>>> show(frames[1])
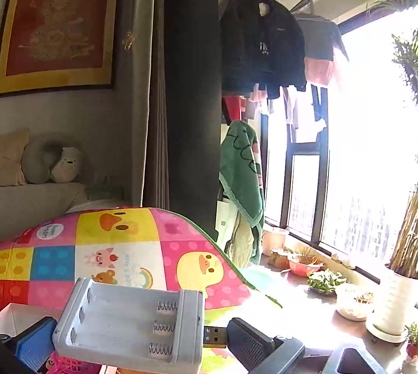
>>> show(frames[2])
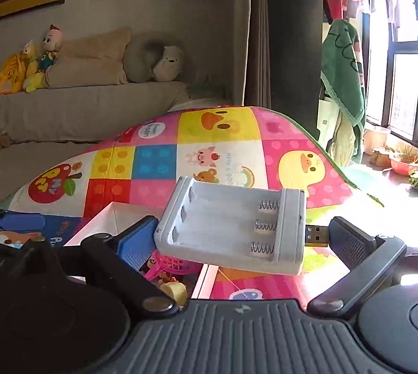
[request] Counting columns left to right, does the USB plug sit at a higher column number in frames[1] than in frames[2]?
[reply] No
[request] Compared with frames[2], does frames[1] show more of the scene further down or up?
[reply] Up
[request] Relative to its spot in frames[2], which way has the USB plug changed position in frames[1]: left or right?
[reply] Left
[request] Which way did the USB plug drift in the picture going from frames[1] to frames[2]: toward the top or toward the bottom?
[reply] Toward the top
